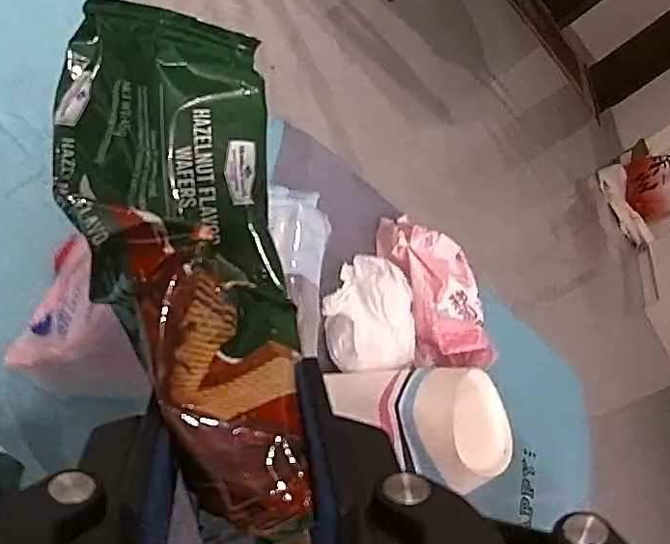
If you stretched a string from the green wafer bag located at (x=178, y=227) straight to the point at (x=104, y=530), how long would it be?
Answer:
The straight-line distance between the green wafer bag located at (x=178, y=227) and the point at (x=104, y=530) is 62mm.
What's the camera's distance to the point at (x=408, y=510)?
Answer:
Measured from the camera, the point at (x=408, y=510) is 75mm away.
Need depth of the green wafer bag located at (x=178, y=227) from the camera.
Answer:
The photo places the green wafer bag located at (x=178, y=227) at a depth of 114mm.
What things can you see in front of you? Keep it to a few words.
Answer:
Hazelnut wafer bag, paper cup, crumpled white paper, pink packages, blue table, gripper
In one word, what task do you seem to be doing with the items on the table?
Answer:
Tidying
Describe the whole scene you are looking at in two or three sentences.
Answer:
A green and brown hazelnut flavor wafers bag is at my gripper, above a light blue surface. Behind it are a striped paper cup lying on its side, a crumpled white ball, and pink and clear plastic packaging. A grey floor is visible beyond the edge of the blue surface.
